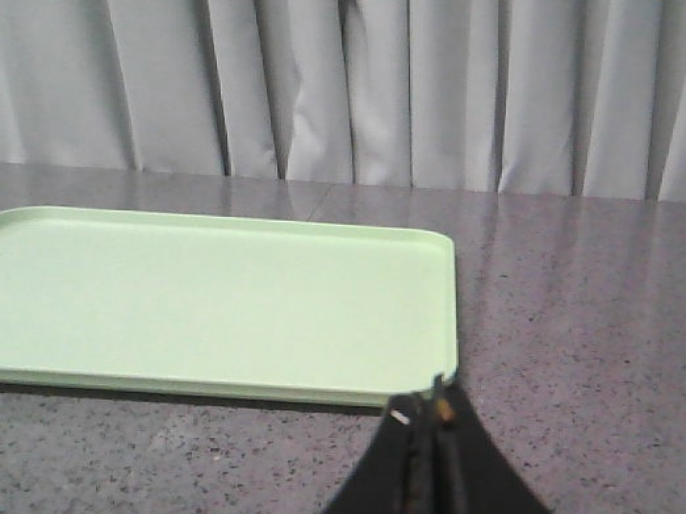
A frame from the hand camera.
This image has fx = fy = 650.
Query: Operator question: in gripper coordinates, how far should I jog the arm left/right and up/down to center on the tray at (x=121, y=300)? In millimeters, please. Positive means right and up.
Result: [-190, -94]
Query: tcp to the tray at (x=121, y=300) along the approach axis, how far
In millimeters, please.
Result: 276
